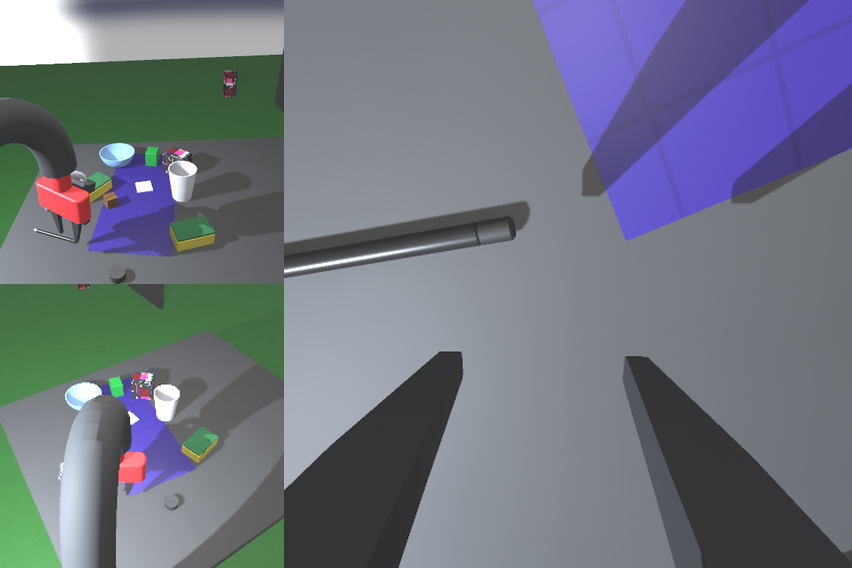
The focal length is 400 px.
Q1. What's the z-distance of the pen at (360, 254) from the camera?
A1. 0.138 metres

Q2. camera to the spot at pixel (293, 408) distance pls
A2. 0.172 metres

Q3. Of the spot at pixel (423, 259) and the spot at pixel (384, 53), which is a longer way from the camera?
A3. the spot at pixel (423, 259)

